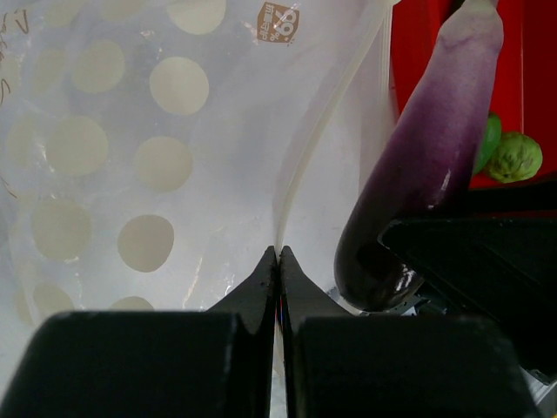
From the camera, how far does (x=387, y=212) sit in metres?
0.151

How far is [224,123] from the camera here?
0.326 metres

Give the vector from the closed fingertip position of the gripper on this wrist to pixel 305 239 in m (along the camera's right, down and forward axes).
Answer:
(0.030, 0.014, 0.251)

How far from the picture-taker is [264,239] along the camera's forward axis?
37.3 centimetres

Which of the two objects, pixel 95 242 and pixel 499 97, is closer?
pixel 95 242

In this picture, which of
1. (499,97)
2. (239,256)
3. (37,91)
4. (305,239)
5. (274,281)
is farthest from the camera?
(499,97)

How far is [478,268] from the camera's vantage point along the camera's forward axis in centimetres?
13.0

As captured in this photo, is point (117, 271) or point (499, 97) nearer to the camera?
point (117, 271)

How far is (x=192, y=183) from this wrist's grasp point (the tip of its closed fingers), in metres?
0.198

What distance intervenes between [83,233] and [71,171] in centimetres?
5.3

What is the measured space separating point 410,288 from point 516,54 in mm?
517

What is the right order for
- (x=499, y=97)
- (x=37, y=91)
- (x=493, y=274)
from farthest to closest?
(x=499, y=97)
(x=37, y=91)
(x=493, y=274)

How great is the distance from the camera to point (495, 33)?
0.147 metres

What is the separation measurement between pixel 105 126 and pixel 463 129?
26.9 cm

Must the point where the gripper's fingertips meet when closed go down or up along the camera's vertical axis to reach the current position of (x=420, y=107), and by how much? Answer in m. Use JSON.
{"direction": "up", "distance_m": 0.064}

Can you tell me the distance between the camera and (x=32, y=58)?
25.8 centimetres

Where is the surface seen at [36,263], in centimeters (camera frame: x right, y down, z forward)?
(-20.2, 4.2, 27.7)

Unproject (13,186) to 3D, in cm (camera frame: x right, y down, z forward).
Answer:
(-21.0, -2.0, 26.3)

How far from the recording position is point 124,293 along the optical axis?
0.309 meters

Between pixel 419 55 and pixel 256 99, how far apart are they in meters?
0.177

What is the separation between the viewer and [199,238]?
0.337 m

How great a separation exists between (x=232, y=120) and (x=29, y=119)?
165 millimetres

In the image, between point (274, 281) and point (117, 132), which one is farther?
point (117, 132)

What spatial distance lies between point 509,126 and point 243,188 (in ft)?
1.455

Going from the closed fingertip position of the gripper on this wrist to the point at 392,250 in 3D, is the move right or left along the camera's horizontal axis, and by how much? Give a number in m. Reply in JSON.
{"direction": "right", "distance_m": 0.049}

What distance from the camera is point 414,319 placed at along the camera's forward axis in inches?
1.34

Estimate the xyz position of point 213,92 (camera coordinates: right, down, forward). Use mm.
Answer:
(-63, -111, 316)
